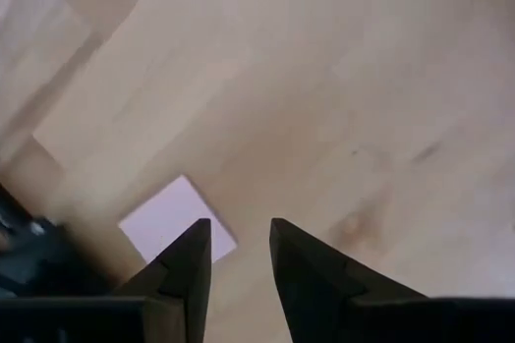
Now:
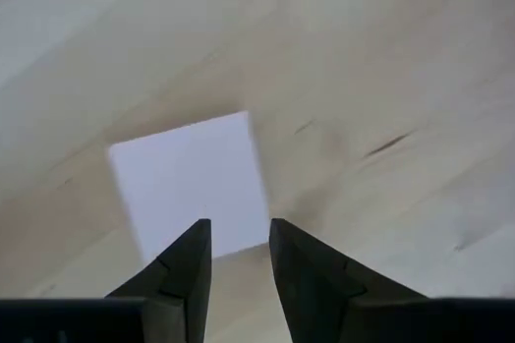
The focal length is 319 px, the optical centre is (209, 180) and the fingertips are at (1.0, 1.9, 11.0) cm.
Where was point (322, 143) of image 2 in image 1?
[371, 161]
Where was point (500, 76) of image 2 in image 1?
out of view
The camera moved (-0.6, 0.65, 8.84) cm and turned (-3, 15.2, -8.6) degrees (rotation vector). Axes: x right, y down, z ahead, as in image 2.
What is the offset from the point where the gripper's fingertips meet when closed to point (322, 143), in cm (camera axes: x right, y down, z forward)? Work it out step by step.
In image 1: (371, 161)
Lens distortion: small
Without the rotation = (371, 161) rotated by (3, -15.2, 8.6) degrees = (278, 163)
Shift in x = 278 - 322 = -44 px
Pixels from centre = 278 - 209 = 69 px
Depth = (focal length * move right - pixels from centre * move ahead) / shift = (319 * (-0.6) - 69 * 8.84) / (-44) = (-191.4 - 609.96) / (-44) = -801.36 / (-44) = 18.2 cm
Right of the camera = (x - centre x) * depth / focal length = (322 - 209) * 18.2 / 319 = 6.4 cm
Down from the camera = (y - centre y) * depth / focal length = (143 - 180) * 18.2 / 319 = -2.1 cm
Offset = (right, down, depth) - fingertips = (6.4, -2.1, 18.2) - (1.0, 1.9, 11.0) = (5.4, -4.0, 7.2) cm
Would the fingertips close on that exact spot? no
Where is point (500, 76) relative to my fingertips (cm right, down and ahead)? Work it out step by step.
In image 1: out of view, so can't triangulate
Estimated depth ≈ 18.0 cm
Right of the camera ≈ 16.7 cm
Down from the camera ≈ -5.9 cm
Offset = (right, down, depth) - fingertips = (16.7, -5.9, 18.0) - (1.0, 1.9, 11.0) = (15.7, -7.8, 7.0) cm
Would the fingertips close on that exact spot? no
